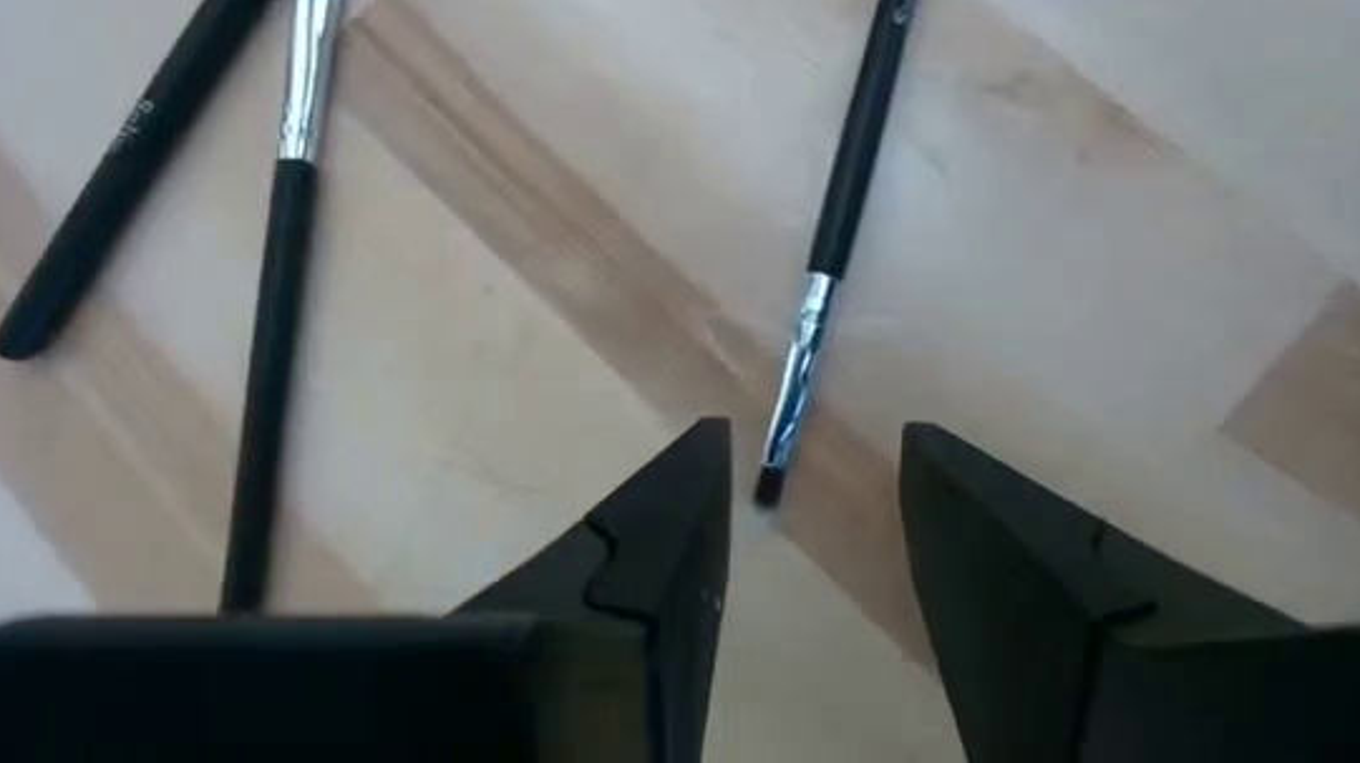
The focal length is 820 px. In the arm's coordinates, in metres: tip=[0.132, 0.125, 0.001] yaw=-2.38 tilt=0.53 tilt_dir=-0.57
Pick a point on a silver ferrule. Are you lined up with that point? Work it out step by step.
Silver ferrule: at (822, 285)
Where the gripper would land: (825, 450)
Gap right in the image ≈ -0.001 m
Gap up in the image ≈ 0.025 m
Image right, in the arm's axes = (cos(yaw), sin(yaw)) = (cos(-2.38), sin(-2.38)) = (-0.724, -0.690)
Image up, in the arm's axes = (-sin(yaw), cos(yaw)) = (0.690, -0.724)
Move = gap right × image right + gap up × image up = -0.001 × (-0.724, -0.690) + 0.025 × (0.690, -0.724) = (0.018, -0.017) m
New position = tip + move = (0.132, 0.125) + (0.018, -0.017) = (0.150, 0.108) m
Distance to move = √(0.018² + (-0.017)²) = 0.025 m
Lined up (within 0.02 m)? 0.025 ≥ 0.02, so no
